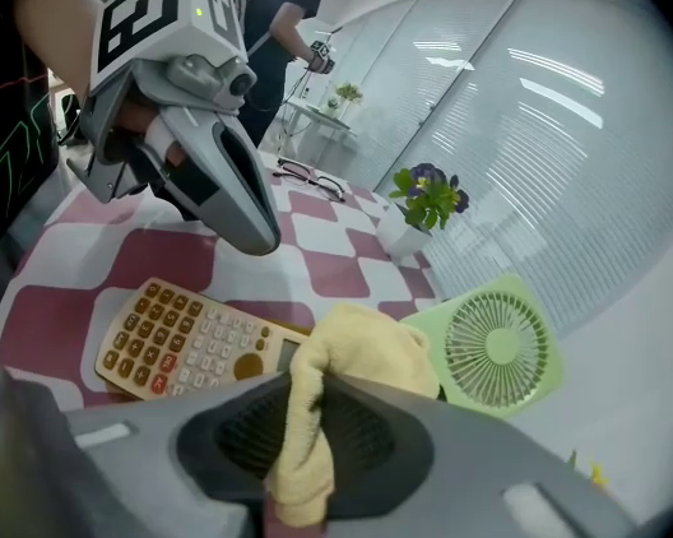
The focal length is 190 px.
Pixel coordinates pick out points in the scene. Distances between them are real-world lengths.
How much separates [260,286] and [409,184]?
0.886ft

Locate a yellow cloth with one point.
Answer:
[349,342]

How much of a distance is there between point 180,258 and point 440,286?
16.30 inches

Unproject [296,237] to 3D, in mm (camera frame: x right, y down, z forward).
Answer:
(-48, -38, 225)

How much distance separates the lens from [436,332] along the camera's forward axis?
182mm

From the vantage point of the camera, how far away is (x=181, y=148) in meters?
0.068

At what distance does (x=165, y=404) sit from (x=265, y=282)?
0.418ft

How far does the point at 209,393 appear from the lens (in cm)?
5.8

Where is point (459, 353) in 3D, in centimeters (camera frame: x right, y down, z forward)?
(12.1, 8.0, 16.4)

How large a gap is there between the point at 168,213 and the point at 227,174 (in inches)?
4.63

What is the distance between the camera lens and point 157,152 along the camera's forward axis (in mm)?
66

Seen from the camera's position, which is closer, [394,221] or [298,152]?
[394,221]

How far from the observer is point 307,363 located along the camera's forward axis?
10.3cm

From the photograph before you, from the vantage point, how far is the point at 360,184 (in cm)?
130.0

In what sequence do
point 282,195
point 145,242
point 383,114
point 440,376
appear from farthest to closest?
point 383,114 → point 282,195 → point 440,376 → point 145,242

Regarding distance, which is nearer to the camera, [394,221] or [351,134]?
[394,221]

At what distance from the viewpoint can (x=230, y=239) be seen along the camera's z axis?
0.351 feet

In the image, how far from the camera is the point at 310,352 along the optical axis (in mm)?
108
